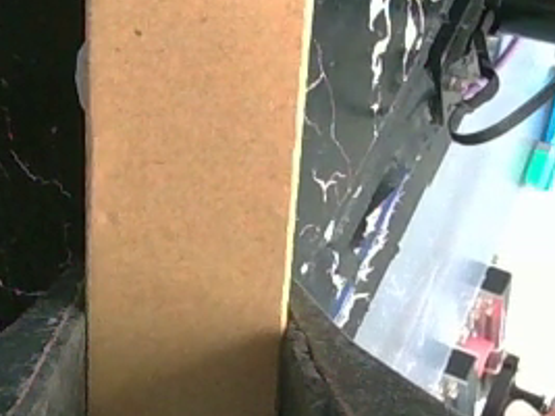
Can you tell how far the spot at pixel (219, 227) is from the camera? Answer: approximately 4.5in
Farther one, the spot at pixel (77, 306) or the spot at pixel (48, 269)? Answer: the spot at pixel (48, 269)
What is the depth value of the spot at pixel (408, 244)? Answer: approximately 22.2in
